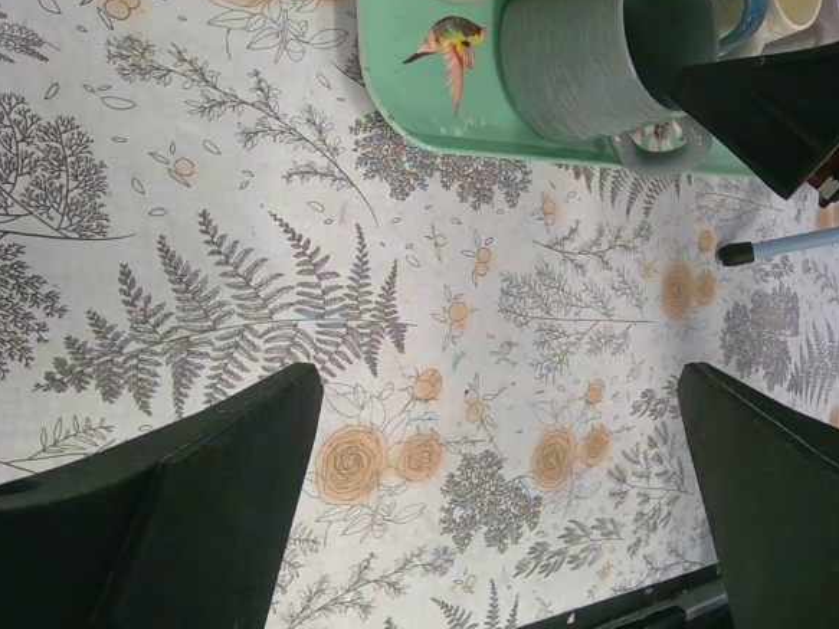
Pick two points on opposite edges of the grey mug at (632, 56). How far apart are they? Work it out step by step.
True size ≈ 12.2 cm
Endpoints: (500, 56), (717, 56)
Size in pixels = 717 - 500 = 217 px
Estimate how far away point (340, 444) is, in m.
0.308
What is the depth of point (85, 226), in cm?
23.3
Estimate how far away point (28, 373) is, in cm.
22.4
